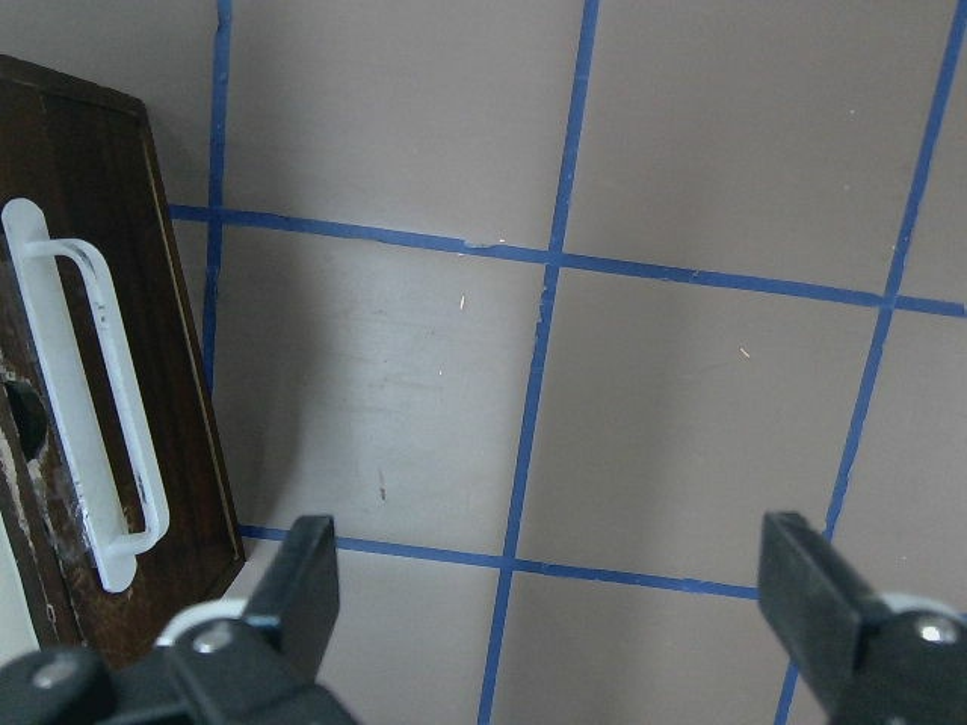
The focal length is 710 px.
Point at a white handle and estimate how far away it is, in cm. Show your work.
Pixel: (32, 245)
Edges: (54, 241), (138, 553)
Span in the image = √((138 − 54)² + (553 − 241)²) = 323 px
Actual span ≈ 16.4 cm
Distance from the camera = focal length × actual span / span in the image = 710 × 16.4 / 323 = 36.0 cm
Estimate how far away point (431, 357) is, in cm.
50.9
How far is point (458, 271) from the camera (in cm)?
49.5
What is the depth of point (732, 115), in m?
0.469
